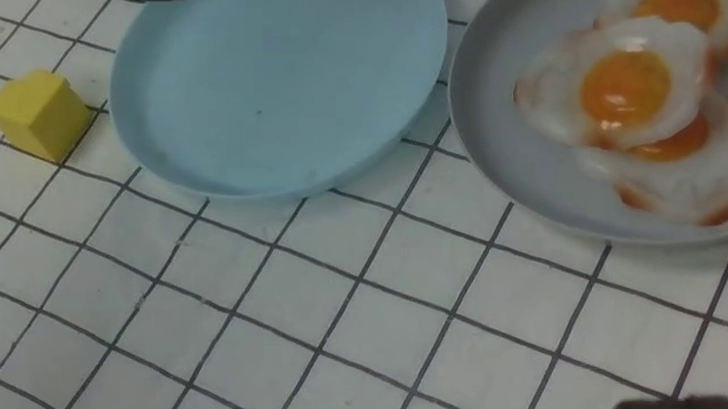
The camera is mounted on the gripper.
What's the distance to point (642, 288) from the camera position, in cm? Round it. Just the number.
46
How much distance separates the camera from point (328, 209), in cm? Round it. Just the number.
51
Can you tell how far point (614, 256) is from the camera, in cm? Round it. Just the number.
47
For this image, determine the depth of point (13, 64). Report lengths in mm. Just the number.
621
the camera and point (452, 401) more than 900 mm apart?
Nope
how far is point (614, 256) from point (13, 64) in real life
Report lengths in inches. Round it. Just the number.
15
